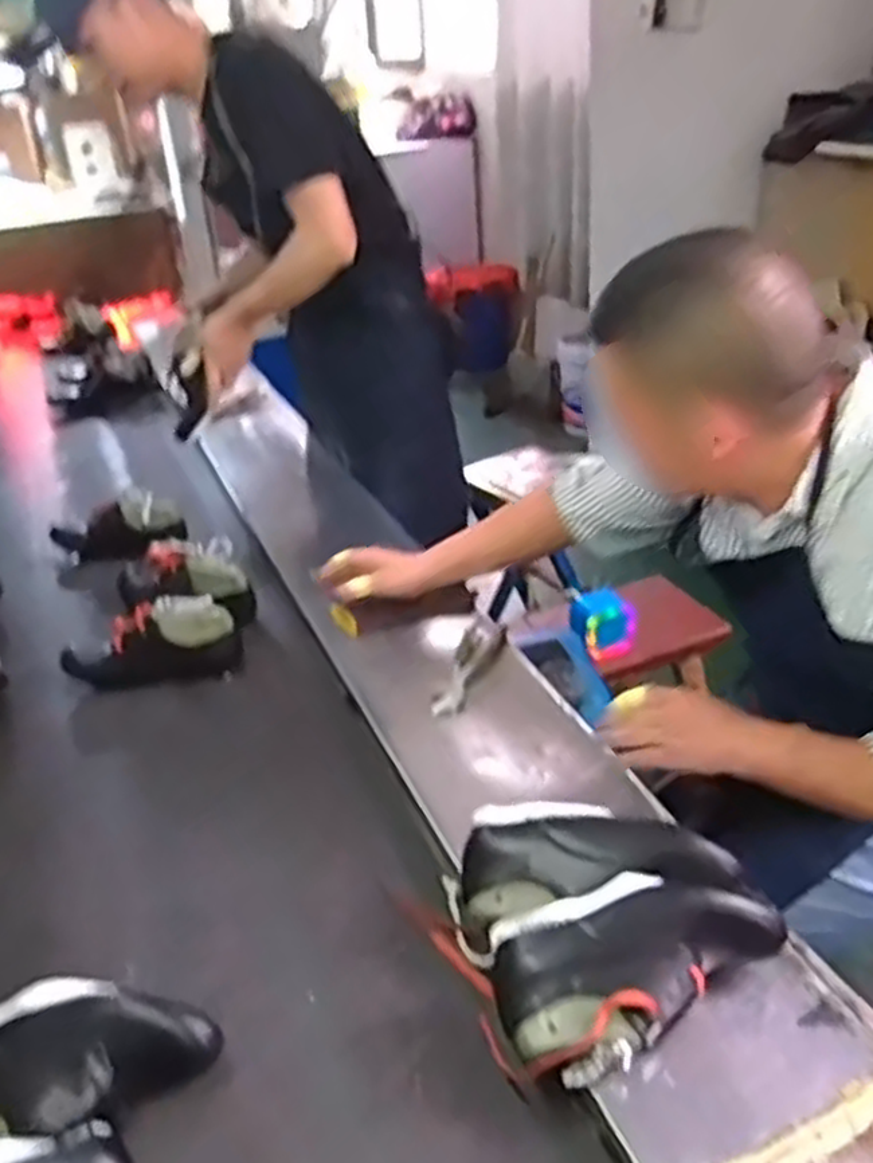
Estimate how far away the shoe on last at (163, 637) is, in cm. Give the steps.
Edge pixels: (60, 654), (240, 631)
True size parallel to the image plane ≈ 24.8 cm
Apparent size = sqrt((240 - 60)^2 + (654 - 631)^2) = 181 px
Focal length ≈ 930 px
Depth = focal length * true size / apparent size = 930 * 24.8 / 181 = 127.4 cm
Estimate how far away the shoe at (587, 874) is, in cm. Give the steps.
Edge pixels: (458, 941), (732, 856)
True size parallel to the image plane ≈ 26.5 cm
Apparent size = sqrt((732 - 458)^2 + (941 - 856)^2) = 287 px
Depth = focal length * true size / apparent size = 930 * 26.5 / 287 = 85.9 cm
